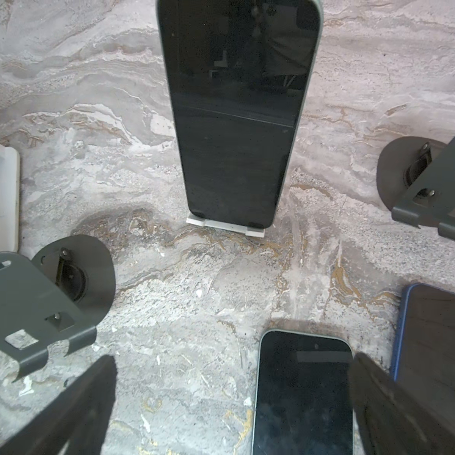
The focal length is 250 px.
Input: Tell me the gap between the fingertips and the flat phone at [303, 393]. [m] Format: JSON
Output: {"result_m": 0.130}
